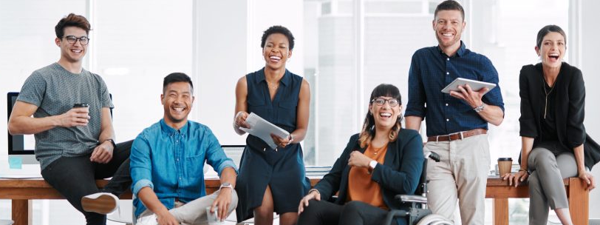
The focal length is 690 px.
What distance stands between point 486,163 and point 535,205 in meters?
0.37

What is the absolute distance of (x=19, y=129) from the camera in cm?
309

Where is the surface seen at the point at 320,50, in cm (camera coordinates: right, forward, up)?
(17, 584, 52)

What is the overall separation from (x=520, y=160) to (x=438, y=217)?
862 mm

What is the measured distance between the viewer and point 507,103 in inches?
231

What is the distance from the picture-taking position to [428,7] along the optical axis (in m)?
5.88

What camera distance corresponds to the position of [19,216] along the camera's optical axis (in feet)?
11.9

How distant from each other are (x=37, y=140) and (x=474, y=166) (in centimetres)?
200

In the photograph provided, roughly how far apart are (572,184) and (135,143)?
6.68ft

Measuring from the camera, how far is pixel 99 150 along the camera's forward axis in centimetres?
315

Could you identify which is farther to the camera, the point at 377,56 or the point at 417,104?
the point at 377,56

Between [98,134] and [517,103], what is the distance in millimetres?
3787

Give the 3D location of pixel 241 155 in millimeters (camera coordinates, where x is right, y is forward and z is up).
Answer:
(-291, 3476, -213)

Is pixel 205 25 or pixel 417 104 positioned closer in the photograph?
pixel 417 104

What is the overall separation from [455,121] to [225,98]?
276cm

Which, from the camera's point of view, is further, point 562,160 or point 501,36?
point 501,36

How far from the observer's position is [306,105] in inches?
124

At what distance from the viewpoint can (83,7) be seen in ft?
19.0

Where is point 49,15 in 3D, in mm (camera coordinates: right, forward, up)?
(-2110, 5802, 811)

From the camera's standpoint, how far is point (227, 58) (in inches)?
221

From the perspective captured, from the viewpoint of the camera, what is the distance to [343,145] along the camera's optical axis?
585cm
